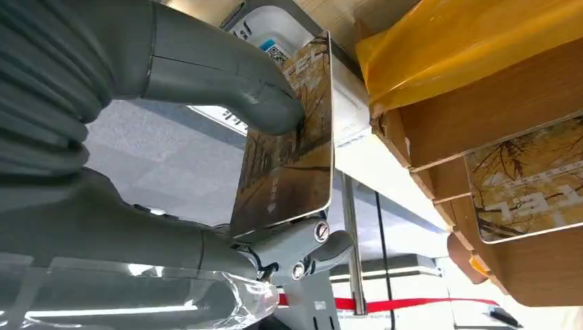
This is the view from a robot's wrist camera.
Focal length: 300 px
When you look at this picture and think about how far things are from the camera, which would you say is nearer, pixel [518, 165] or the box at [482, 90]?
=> Pixel [518, 165].
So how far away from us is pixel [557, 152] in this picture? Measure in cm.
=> About 10.3 centimeters.
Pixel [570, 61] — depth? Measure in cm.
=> About 11.1 centimeters.
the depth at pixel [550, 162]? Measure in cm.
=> About 10.1 centimeters.
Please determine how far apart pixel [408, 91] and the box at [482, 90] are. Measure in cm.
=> About 3.5 centimeters.
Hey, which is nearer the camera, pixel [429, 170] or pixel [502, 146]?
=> Pixel [502, 146].
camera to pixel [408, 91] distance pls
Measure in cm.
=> About 12.6 centimeters.
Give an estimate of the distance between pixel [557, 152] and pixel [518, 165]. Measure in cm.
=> About 1.2 centimeters.
